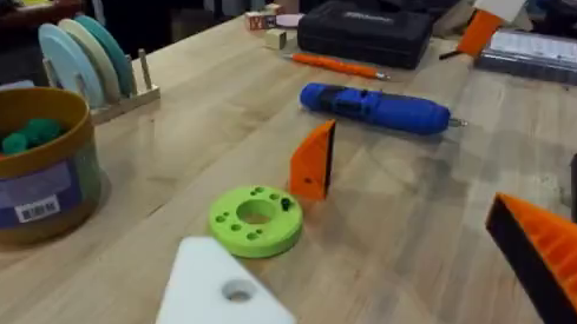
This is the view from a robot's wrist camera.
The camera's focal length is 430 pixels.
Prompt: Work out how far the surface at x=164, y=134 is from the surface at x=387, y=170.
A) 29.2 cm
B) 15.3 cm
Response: A

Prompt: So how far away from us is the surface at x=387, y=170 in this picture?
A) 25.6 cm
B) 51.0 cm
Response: B

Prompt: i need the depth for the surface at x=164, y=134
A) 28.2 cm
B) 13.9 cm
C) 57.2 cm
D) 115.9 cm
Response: C

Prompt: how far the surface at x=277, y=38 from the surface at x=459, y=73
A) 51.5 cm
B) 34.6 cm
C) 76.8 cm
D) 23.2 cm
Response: B

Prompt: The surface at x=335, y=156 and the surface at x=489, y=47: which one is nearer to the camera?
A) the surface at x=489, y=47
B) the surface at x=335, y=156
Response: B

